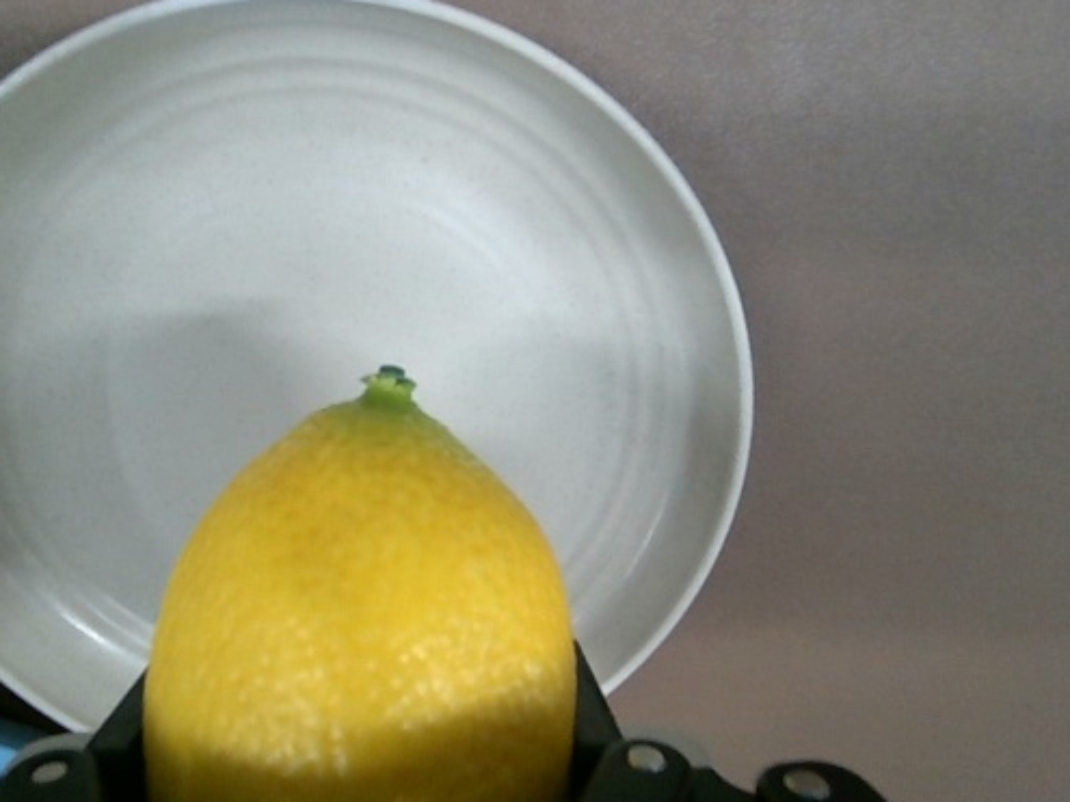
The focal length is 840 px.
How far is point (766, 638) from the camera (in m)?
0.26
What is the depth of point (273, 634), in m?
0.11
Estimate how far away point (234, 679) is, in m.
0.11
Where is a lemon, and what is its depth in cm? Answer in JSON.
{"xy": [362, 690], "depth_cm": 10.4}
